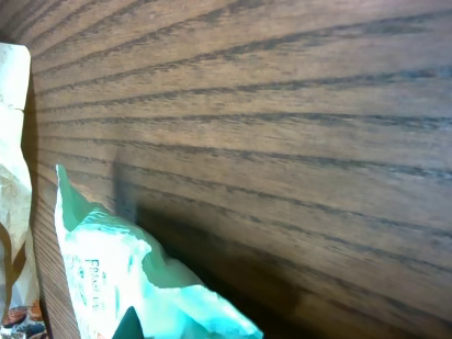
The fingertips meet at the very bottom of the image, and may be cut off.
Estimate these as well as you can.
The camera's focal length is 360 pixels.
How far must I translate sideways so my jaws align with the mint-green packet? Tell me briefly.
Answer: Something like 0.4 centimeters right.
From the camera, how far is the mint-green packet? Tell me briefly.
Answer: Roughly 6.9 centimeters from the viewpoint.
